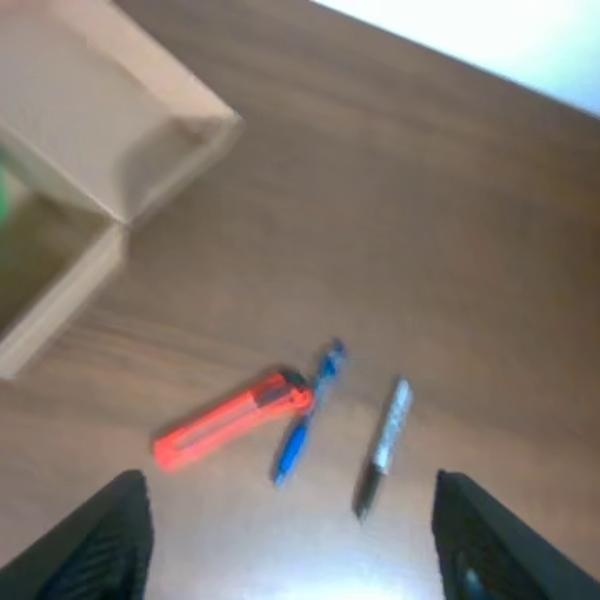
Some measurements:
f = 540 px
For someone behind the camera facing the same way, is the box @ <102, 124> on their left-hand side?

yes

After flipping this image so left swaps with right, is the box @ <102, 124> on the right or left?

right

